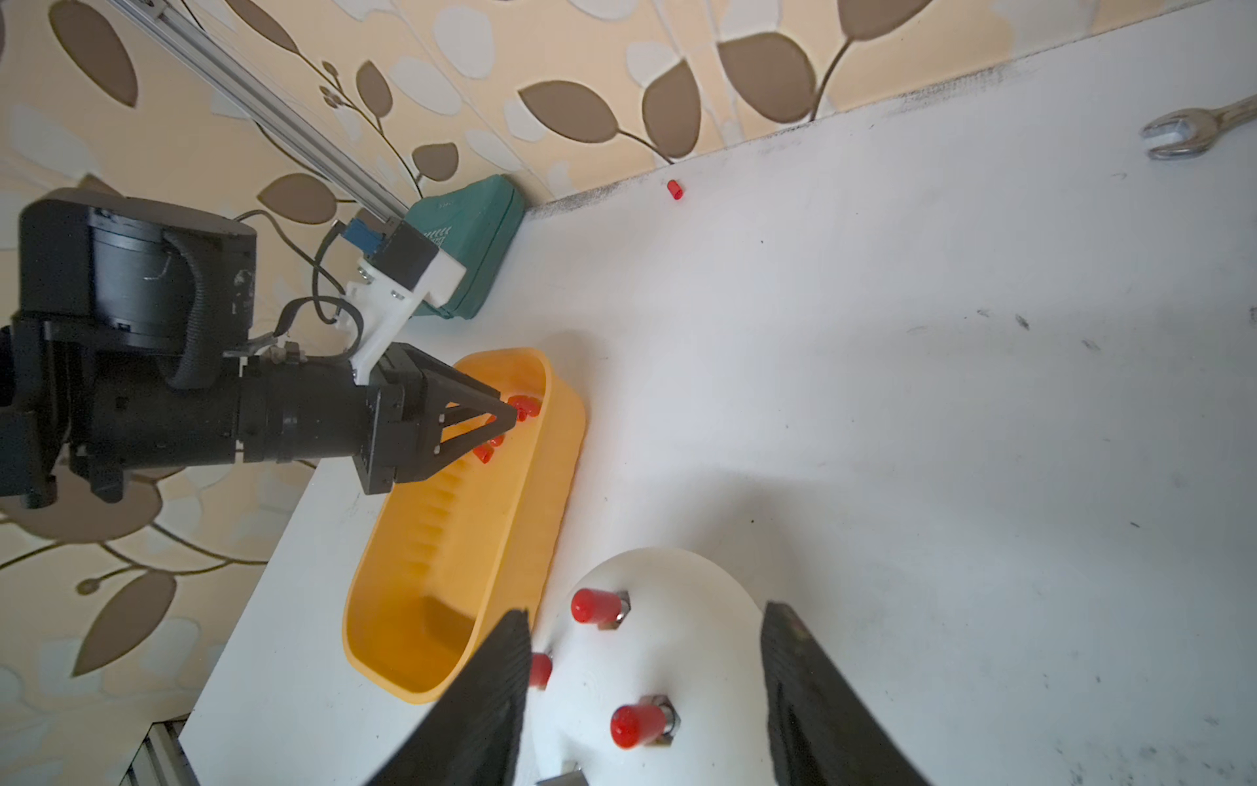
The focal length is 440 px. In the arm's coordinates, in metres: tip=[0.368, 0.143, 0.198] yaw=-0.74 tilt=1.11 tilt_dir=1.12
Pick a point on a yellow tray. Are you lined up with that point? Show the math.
Yellow tray: at (460, 547)
Going straight down, the gripper lands at: (821, 666)
Error right in the picture ≈ -0.307 m
Error up in the picture ≈ 0.092 m
Picture right, in the arm's axes = (cos(yaw), sin(yaw)) = (cos(-0.74), sin(-0.74)) = (0.738, -0.674)
Picture up, in the arm's axes = (-sin(yaw), cos(yaw)) = (0.674, 0.738)
Move = error right · picture right + error up · picture up = -0.307 · (0.738, -0.674) + 0.092 · (0.674, 0.738) = (-0.165, 0.275) m
Target = tip + move = (0.368, 0.143) + (-0.165, 0.275) = (0.203, 0.418) m
Distance to move = √((-0.165)² + 0.275²) = 0.321 m
Lined up (within 0.02 m)? 0.321 ≥ 0.02, so no
